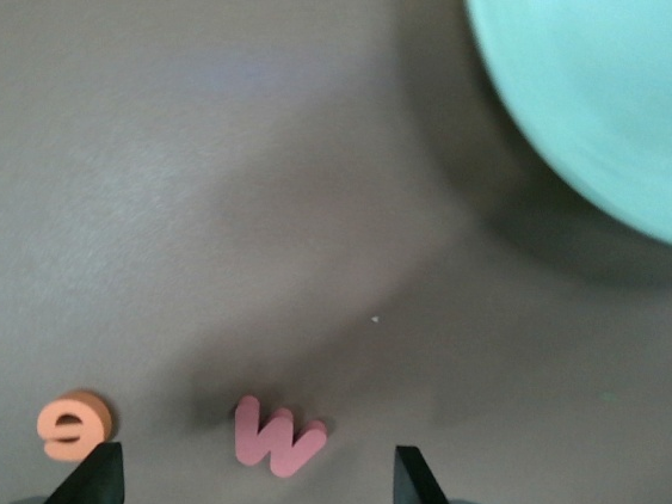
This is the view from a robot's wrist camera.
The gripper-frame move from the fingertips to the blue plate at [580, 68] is 10.1 cm to the right, 13.0 cm up and 0.6 cm back.
